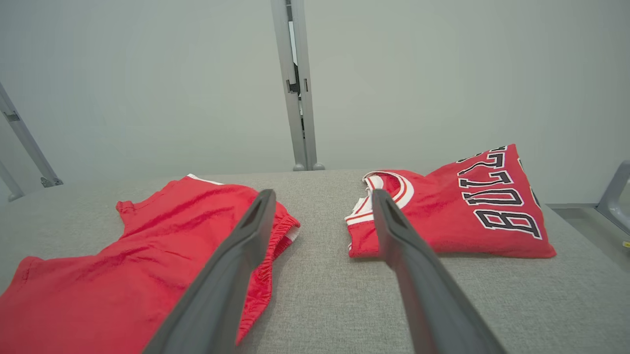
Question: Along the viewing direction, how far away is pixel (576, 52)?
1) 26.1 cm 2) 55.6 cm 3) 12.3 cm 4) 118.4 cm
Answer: 2

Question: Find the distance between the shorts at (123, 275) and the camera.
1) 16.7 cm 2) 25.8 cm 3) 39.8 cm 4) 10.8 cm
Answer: 2

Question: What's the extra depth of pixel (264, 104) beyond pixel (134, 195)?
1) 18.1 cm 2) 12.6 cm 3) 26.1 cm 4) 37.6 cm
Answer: 3

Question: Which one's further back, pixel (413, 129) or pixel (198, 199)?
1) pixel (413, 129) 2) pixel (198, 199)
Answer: 1

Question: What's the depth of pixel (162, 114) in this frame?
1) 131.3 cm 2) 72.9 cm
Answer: 2

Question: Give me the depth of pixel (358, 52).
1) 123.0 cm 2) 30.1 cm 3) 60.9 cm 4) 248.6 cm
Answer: 3

